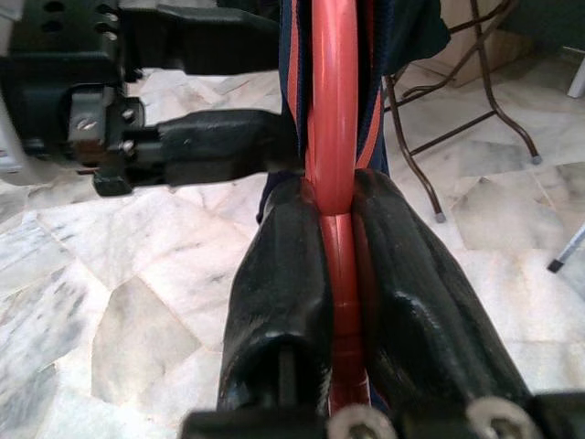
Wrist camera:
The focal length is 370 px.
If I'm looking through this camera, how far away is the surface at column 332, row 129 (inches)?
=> roughly 2.7 inches
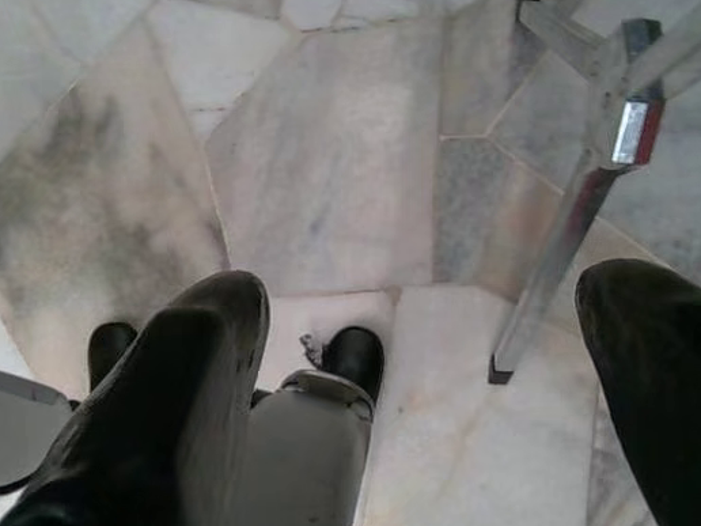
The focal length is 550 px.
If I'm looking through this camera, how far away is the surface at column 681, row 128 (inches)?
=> roughly 24.5 inches
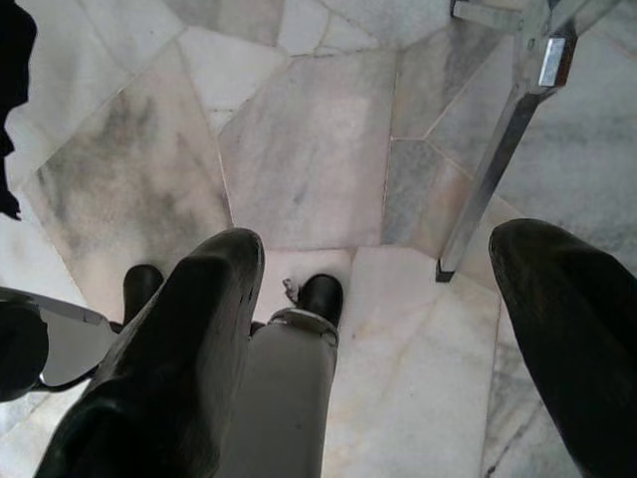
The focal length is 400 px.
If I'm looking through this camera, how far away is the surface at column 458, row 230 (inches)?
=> roughly 22.7 inches
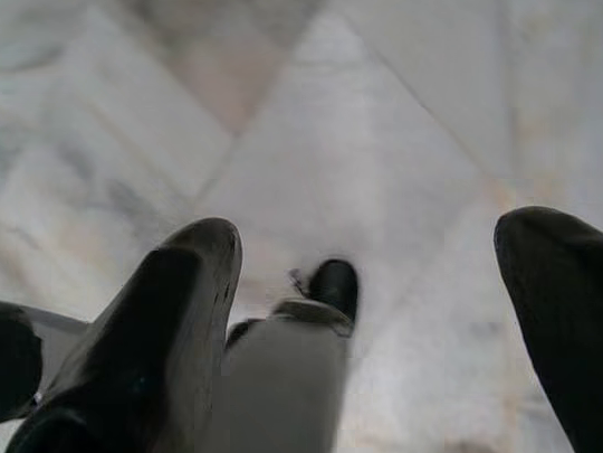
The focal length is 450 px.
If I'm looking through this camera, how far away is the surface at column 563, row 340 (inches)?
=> roughly 2.9 inches
